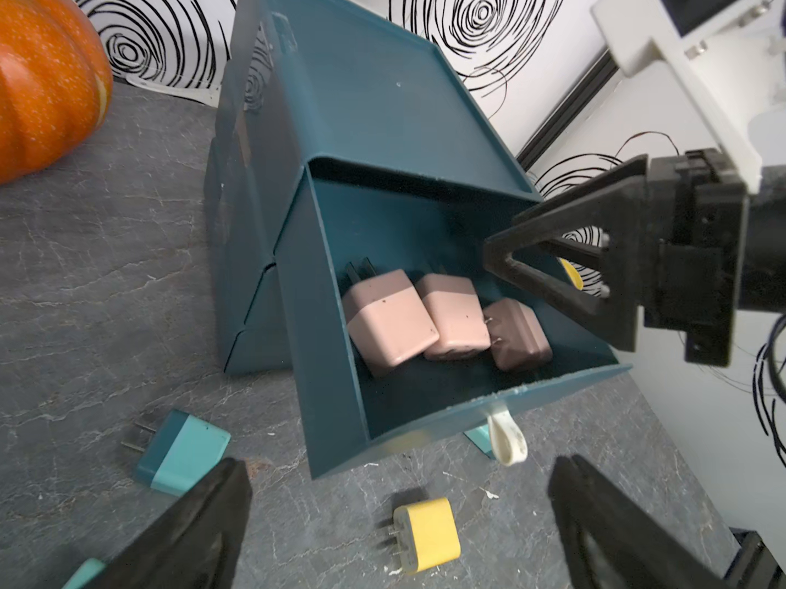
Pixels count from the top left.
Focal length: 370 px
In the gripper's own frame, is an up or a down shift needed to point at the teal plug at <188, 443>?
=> down
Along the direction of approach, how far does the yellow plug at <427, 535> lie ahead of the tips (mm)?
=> around 106 millimetres
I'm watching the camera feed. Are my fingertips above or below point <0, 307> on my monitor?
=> below
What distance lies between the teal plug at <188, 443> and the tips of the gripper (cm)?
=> around 21.8 centimetres
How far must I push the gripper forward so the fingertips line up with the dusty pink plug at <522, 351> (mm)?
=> around 119 millimetres
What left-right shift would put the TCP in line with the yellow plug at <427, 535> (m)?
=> 0.022 metres right
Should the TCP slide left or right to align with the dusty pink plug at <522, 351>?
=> right
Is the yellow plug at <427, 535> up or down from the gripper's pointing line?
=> down
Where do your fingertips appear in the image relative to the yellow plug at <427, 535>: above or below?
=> above
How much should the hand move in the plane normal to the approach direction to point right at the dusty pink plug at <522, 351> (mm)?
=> 76 millimetres right, then 61 millimetres down
